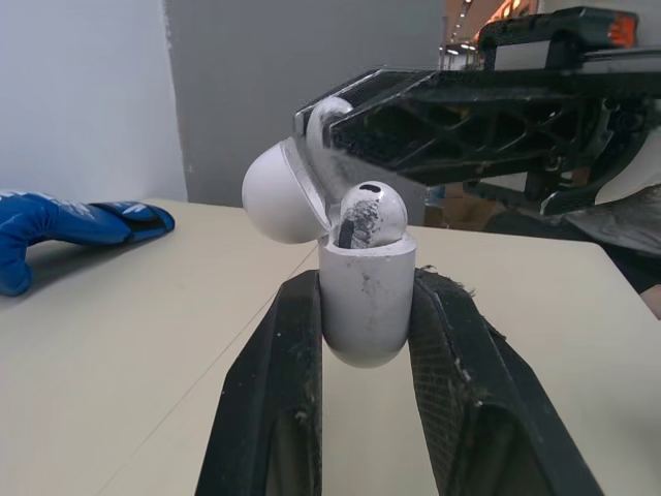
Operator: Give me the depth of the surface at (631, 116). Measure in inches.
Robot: Close to 4.2 inches.
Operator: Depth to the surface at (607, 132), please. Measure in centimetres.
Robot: The depth is 11.0 centimetres.
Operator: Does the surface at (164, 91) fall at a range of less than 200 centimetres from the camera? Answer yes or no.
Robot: Yes.
